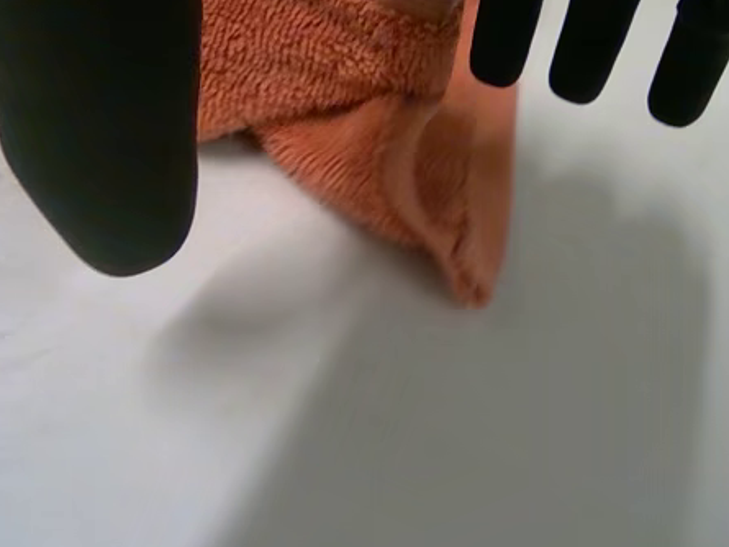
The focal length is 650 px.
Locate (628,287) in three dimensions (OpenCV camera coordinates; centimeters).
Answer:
(6.5, 0.3, 15.4)

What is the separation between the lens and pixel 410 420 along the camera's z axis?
12.3 cm

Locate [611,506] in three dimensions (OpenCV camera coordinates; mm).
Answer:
(44, 42, 114)

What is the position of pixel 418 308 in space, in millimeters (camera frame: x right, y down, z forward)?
(12, 7, 138)

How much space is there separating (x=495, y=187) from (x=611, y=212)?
35 millimetres

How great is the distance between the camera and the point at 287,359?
12.8 cm

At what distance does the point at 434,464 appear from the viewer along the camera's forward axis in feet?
0.385

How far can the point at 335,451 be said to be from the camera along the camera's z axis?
11.8 cm

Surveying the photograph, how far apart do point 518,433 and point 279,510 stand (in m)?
0.046

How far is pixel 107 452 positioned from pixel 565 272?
0.105 meters

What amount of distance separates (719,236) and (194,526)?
15.2cm

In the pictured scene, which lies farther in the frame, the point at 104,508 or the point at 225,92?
the point at 225,92

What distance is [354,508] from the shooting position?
11.2 centimetres

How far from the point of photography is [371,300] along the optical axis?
0.138m

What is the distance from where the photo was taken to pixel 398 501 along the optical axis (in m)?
0.113

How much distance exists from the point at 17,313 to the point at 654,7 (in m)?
0.313

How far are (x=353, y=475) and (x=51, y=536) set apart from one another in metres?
0.047

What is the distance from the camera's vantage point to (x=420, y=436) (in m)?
0.121

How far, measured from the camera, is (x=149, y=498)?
0.110 meters

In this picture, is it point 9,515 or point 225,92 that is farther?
point 225,92
